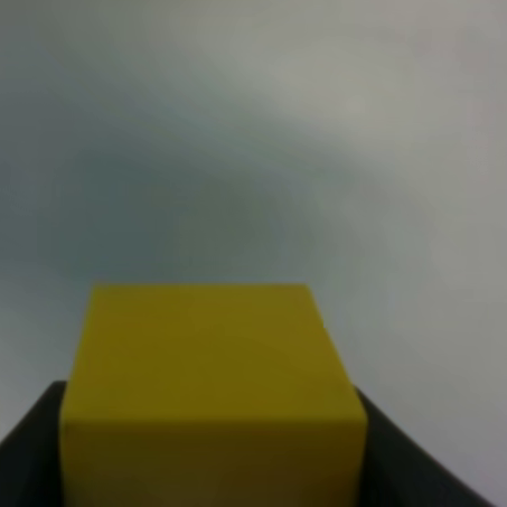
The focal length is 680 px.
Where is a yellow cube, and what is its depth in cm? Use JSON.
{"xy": [210, 395], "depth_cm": 9.3}
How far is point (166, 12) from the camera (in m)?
0.173
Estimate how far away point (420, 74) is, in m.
0.181
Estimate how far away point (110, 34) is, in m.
0.174
